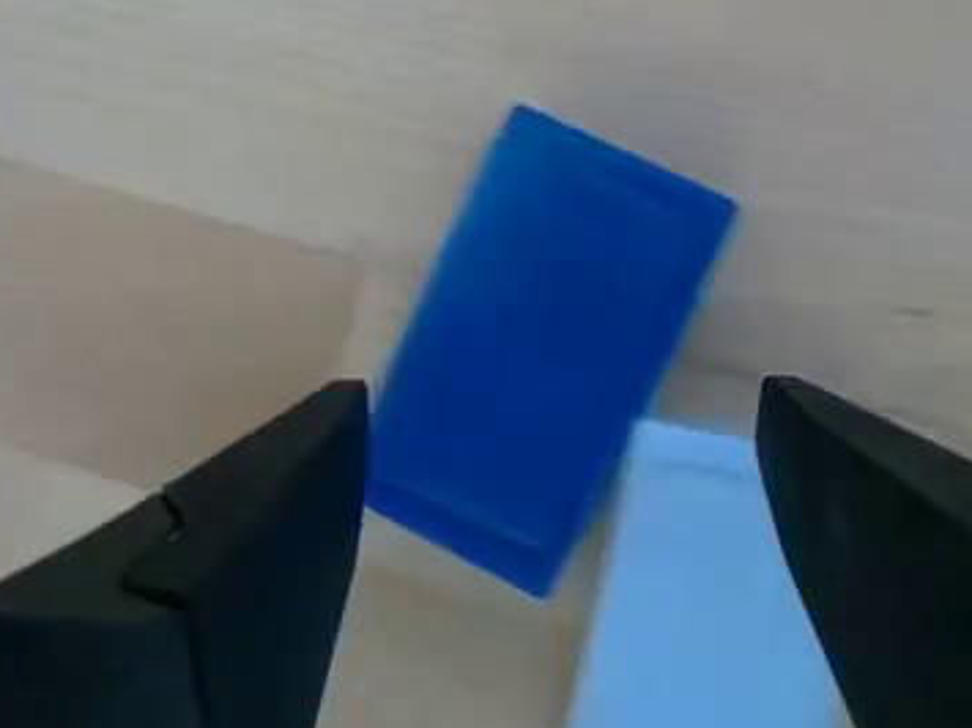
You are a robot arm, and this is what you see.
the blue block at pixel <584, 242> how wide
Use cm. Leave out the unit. 3.4
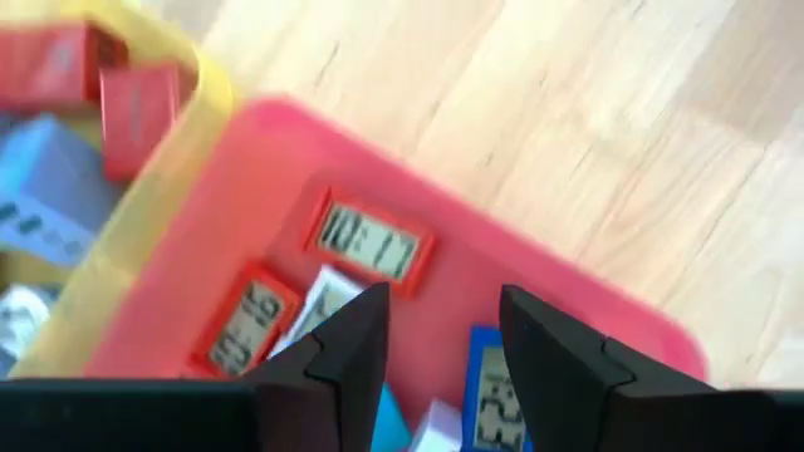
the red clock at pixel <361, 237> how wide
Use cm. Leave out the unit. 3.3
